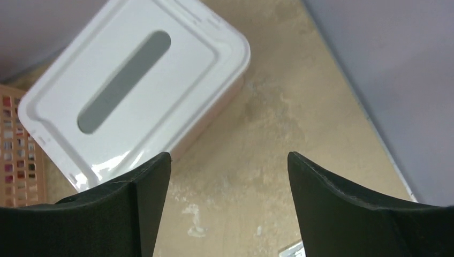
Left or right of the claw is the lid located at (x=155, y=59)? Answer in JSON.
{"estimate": "left"}
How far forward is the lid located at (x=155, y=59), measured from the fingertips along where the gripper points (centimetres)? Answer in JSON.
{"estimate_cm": 17.9}
